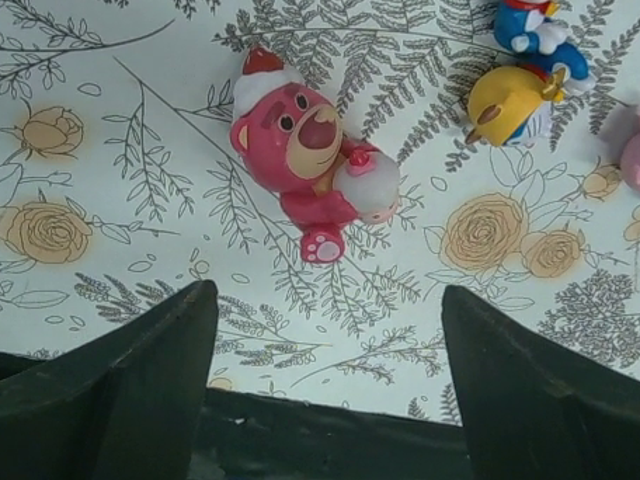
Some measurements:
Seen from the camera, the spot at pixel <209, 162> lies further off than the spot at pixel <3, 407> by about one hundred thirty-three millimetres.
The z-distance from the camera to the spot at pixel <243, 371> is two hundred fifty-six millimetres.
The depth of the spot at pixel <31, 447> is sixty-one millimetres.
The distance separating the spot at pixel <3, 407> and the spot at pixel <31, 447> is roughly eight millimetres.
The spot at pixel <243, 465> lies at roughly two hundred ninety-one millimetres from the camera.
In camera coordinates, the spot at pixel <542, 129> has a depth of one hundred eighty-seven millimetres.
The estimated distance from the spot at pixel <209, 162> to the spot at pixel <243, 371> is one hundred five millimetres.
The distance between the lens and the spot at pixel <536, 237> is two hundred forty-seven millimetres.
